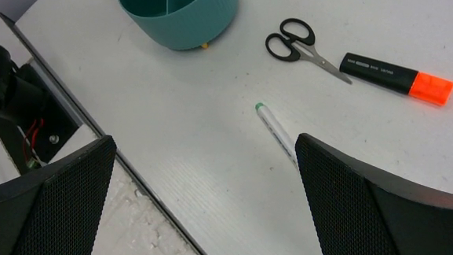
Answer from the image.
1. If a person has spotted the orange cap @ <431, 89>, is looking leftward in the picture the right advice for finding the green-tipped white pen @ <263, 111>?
yes
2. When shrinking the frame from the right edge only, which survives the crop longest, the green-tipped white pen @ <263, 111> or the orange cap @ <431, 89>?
the green-tipped white pen
